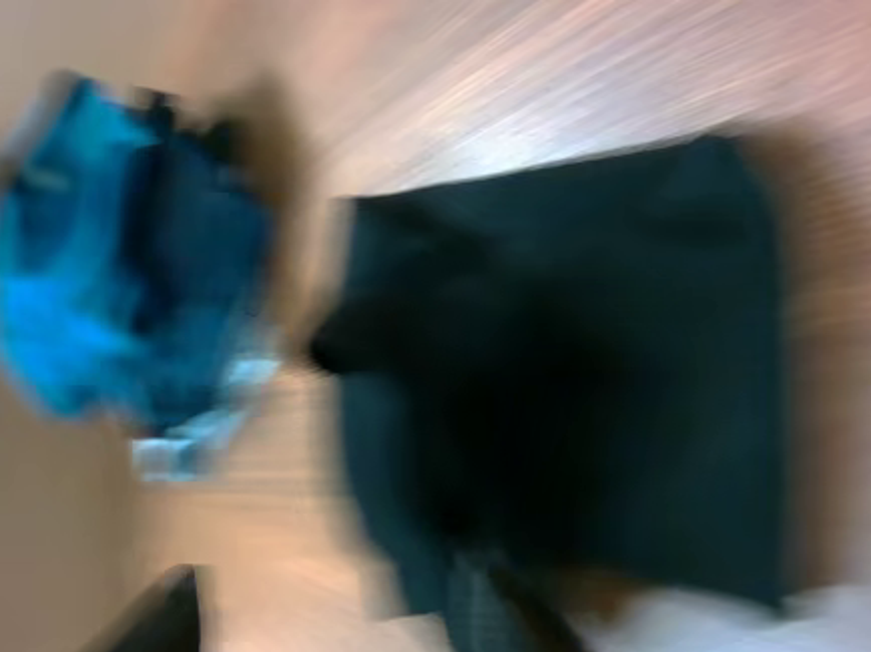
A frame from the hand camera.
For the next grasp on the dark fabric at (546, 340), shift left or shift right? Right.
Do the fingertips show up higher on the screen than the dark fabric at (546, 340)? No.
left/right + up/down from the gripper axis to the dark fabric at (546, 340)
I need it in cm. 7.6 cm right, then 2.8 cm down.
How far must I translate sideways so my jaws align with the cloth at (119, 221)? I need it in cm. 16.8 cm left.
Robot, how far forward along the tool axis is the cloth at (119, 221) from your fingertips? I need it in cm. Roughly 38.9 cm.
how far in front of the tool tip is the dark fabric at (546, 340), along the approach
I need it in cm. Roughly 16.5 cm.
